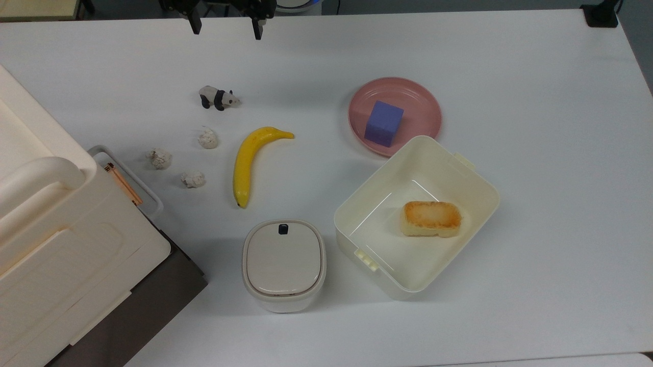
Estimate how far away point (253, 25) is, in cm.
63.2
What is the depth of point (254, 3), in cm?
62.1
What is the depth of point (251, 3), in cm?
62.0
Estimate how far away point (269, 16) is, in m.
0.611
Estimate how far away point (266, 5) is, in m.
0.594
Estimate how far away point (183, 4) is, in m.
0.625
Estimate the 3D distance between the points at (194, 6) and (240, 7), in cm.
6.5
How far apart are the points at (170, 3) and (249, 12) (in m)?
0.109
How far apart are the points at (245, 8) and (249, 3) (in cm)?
1.3
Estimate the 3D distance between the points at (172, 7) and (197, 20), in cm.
4.2
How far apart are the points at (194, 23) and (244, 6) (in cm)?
9.3
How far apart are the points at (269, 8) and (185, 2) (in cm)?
12.3
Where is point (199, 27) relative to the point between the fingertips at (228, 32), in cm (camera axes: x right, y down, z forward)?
-4.2, -0.6, -0.3
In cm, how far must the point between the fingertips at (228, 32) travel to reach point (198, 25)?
4.3
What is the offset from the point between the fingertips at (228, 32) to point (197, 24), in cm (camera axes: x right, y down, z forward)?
-4.2, -0.8, -1.0
